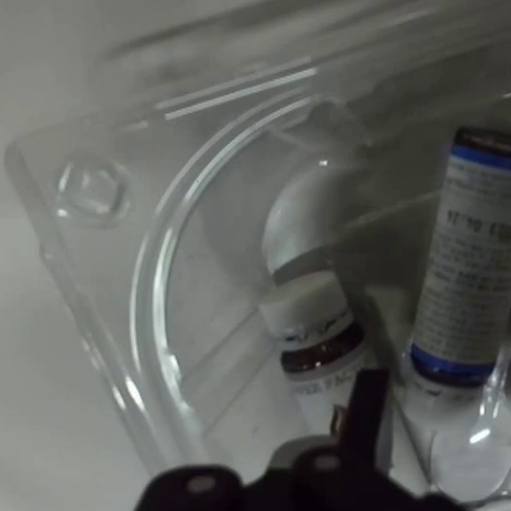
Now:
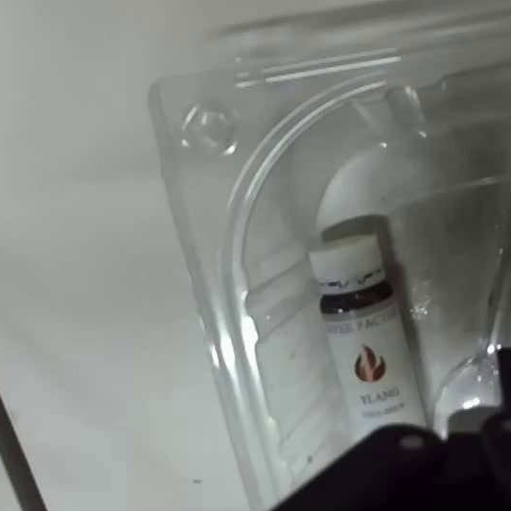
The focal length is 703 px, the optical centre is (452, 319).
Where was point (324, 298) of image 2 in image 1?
[284, 355]
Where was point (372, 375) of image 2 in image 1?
hidden
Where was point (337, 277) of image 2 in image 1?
[294, 330]
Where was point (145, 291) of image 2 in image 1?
[76, 371]
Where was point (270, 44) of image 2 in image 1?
[171, 63]
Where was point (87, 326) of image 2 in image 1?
[17, 418]
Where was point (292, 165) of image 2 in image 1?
[222, 202]
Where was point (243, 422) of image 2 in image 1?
hidden
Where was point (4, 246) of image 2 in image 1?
out of view
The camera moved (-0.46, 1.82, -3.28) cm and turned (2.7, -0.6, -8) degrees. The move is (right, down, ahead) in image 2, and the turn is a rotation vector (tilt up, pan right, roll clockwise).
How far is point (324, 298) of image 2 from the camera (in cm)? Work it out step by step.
In image 1: (284, 355)
Lens distortion: small
With the camera's turn undone = (284, 355) rotated by (-2.7, 0.6, 8) degrees = (286, 365)
Parallax in y = 365 − 298 = 67 px
Pixels from centre = 365 − 319 = 46 px
Depth = (focal length × move down − pixels from centre × move ahead) ÷ parallax = (703 × 1.82 − 46 × (-3.28)) ÷ 67 = (1279.46 − (-150.88)) ÷ 67 = 1430.34 ÷ 67 = 21.3 cm
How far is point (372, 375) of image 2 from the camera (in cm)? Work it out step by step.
In image 1: hidden, so can't triangulate
Estimated depth ≈ 21.8 cm
